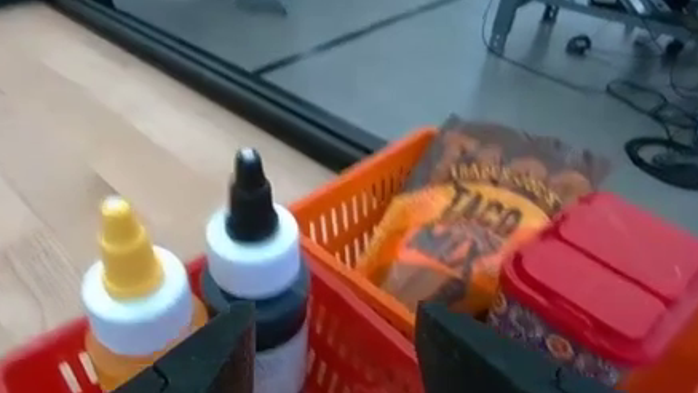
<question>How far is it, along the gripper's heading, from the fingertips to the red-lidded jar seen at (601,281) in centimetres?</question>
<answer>Around 4.0 centimetres</answer>
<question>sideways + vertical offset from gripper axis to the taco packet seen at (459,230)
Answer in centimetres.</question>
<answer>Right 6.6 centimetres and down 2.3 centimetres</answer>
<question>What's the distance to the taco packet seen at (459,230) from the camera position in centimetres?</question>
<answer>Around 22.6 centimetres</answer>
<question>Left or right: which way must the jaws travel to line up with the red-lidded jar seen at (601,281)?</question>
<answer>Right</answer>
